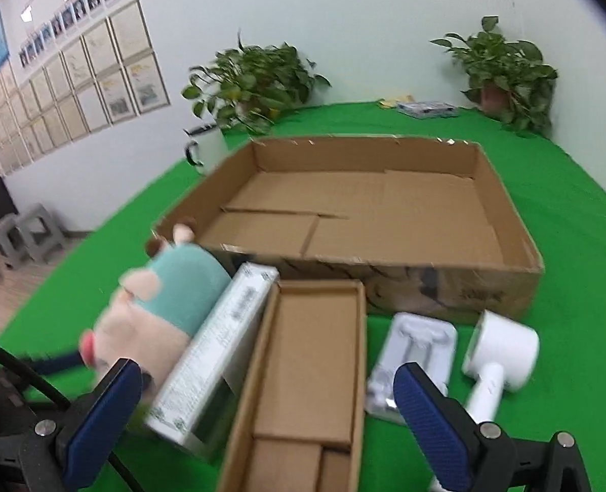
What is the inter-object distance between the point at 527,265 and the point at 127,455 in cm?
42.4

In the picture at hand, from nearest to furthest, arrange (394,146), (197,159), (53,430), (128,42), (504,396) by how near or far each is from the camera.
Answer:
(53,430), (504,396), (394,146), (197,159), (128,42)

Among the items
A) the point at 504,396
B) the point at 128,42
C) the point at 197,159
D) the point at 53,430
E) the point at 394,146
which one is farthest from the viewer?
the point at 128,42

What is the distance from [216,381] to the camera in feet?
0.658

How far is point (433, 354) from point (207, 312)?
0.200m

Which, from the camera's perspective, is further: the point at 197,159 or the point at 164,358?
the point at 197,159

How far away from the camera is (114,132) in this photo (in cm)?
154.6

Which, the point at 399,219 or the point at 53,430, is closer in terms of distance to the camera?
the point at 53,430

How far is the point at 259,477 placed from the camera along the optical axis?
0.164 meters

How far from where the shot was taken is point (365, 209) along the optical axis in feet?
1.492

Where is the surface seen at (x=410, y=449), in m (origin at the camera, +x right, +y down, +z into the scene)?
(0.088, 0.152, 0.190)

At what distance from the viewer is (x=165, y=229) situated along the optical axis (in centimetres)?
36.6

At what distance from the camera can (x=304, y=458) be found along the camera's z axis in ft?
0.567

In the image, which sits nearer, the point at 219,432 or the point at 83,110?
the point at 219,432

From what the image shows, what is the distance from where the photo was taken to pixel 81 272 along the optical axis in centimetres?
45.5

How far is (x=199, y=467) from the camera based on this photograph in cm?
19.1

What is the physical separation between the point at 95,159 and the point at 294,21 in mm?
1544

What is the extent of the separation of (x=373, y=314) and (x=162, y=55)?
5.202 ft

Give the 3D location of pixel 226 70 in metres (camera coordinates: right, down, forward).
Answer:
(-0.278, -0.702, 1.055)

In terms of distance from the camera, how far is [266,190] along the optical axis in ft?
1.788

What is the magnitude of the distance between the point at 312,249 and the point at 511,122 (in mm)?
930

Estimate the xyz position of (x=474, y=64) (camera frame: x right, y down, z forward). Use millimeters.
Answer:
(607, -626, 812)

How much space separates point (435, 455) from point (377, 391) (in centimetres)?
15.7
